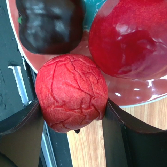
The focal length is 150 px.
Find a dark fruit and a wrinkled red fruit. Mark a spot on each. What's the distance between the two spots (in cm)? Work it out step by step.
Dark fruit: pixel (49, 24), depth ≈ 11.6 cm
Wrinkled red fruit: pixel (72, 89), depth ≈ 11.0 cm
Gap in the image plane ≈ 5.3 cm
Depth gap = 11.6 - 11.0 = 0.6 cm
Total distance = sqrt(gap in the image plane^2 + depth gap^2) = sqrt(5.3^2 + 0.6^2) = 5.3 cm
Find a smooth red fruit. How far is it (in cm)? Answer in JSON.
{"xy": [141, 34], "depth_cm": 9.7}
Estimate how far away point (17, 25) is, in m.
0.155
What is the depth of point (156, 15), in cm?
9.3
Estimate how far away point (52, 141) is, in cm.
25.5
